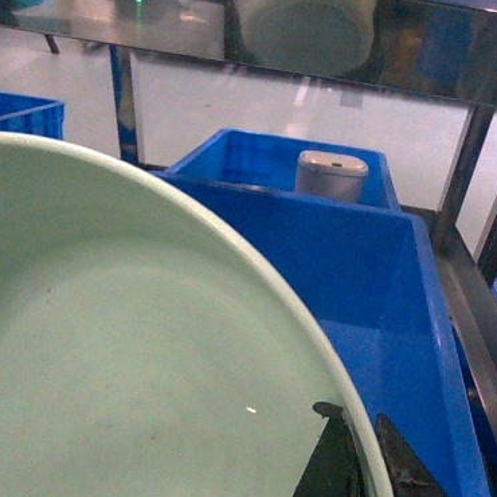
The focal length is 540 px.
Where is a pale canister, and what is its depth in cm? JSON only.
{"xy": [331, 179], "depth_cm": 97.4}
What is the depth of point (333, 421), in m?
0.087
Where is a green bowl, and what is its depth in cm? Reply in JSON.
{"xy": [85, 403], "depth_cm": 11.7}
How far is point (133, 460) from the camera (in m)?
0.118
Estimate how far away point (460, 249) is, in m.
1.008
